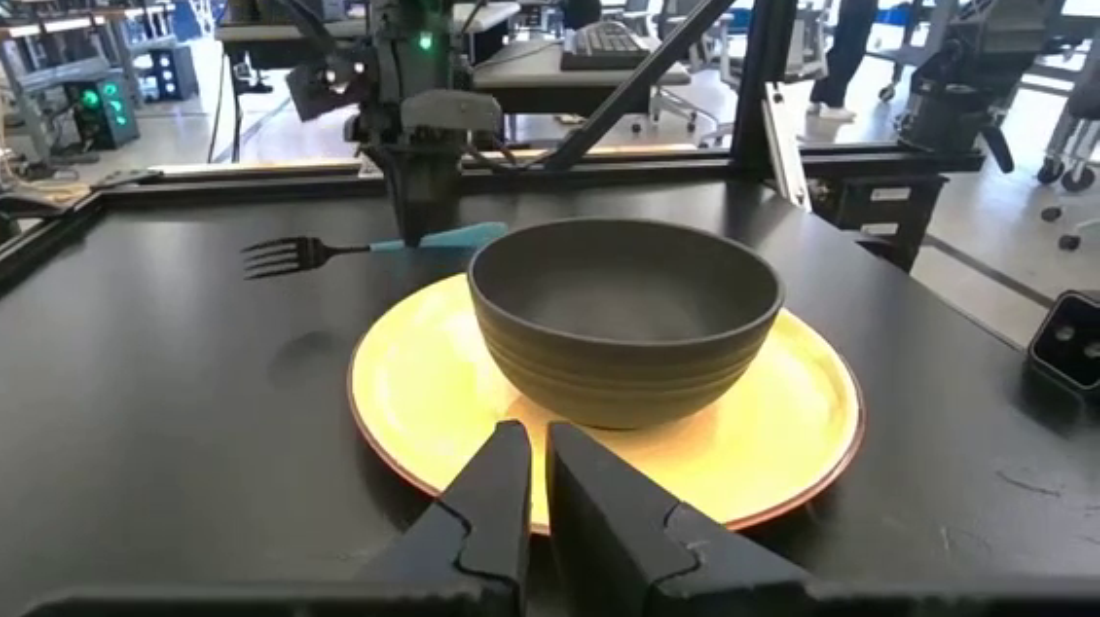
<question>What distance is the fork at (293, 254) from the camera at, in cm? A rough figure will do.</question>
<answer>54 cm</answer>
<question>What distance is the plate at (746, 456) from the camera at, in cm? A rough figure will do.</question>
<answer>30 cm</answer>
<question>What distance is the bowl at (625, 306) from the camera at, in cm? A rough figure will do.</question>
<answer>38 cm</answer>
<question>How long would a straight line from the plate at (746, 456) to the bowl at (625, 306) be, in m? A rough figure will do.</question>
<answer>0.12 m</answer>
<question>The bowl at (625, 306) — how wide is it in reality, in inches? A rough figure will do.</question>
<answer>5 in</answer>
